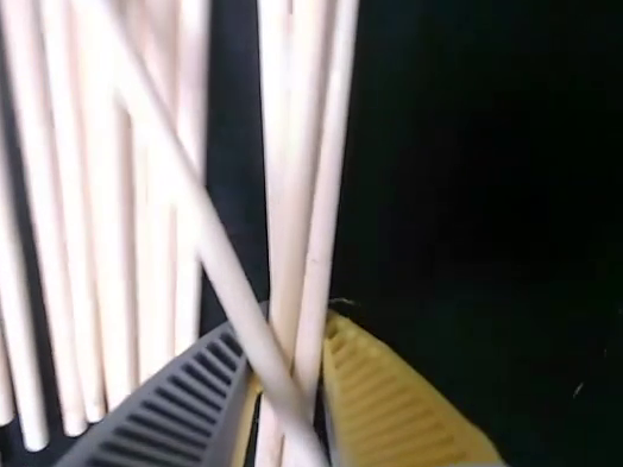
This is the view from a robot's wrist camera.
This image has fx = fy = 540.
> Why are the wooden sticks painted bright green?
The sticks aren't green; they are a pale cream or light wood colour.
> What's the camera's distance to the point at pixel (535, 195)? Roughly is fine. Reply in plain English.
Approximately 11 cm.
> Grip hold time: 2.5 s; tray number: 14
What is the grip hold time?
2.5 s
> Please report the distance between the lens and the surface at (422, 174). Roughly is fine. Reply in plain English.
11 cm, roughly.
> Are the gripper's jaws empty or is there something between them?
There are sticks between them
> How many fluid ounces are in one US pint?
16 fluid ounces
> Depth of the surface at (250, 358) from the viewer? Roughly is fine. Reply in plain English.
That's 11 cm.
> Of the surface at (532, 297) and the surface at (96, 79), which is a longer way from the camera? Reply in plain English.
It's the surface at (532, 297).
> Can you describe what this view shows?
Several pale, thin sticks lie on a dark surface, with a group on the left and a few more near the middle. One stick crosses diagonally in front of the others. A ridged gripper, with a grey jaw on the left and a yellow one on the right, reaches in from the bottom.
